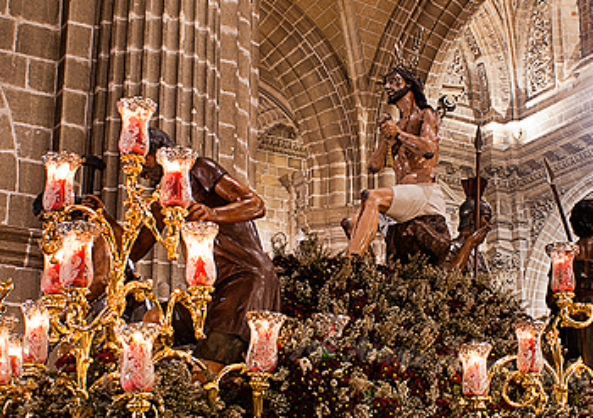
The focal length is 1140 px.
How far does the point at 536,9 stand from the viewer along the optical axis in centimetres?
2217

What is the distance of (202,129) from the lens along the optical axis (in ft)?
24.6

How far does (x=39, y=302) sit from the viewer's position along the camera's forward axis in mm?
4432

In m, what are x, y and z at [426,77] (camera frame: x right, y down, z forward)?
(1.92, -1.96, 16.79)

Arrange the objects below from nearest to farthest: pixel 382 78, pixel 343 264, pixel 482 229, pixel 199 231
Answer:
pixel 199 231 → pixel 343 264 → pixel 482 229 → pixel 382 78

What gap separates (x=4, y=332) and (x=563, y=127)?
56.6ft

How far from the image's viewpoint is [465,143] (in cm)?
2138

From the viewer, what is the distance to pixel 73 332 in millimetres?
4095

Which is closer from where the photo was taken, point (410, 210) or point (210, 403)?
point (210, 403)

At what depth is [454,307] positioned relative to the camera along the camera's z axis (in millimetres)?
7587

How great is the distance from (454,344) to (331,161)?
10.3 meters

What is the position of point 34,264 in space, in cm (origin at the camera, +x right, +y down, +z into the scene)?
(-165, 35, 737)

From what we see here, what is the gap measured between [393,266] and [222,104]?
1640 mm

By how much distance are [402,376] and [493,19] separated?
18.5 meters

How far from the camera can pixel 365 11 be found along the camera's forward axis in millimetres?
16954

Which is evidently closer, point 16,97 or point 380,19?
point 16,97

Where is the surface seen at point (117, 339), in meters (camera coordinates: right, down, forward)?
(-0.61, 0.45, 3.97)

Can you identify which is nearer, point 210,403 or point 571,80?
point 210,403

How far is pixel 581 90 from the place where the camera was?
20357mm

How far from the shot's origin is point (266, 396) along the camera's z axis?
4248 mm

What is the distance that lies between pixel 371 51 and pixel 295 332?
493 inches

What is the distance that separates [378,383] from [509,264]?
16.1 meters

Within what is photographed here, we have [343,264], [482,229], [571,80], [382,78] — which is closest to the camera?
[343,264]
